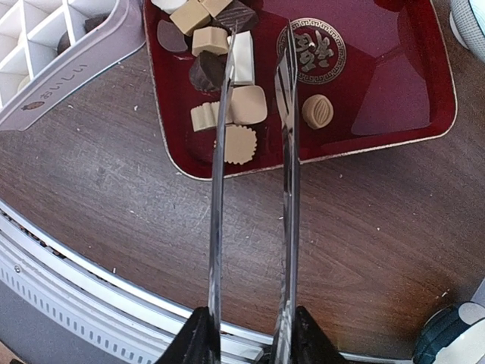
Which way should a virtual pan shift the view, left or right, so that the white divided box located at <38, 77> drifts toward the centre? Left
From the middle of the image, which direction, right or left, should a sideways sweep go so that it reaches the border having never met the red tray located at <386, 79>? Left
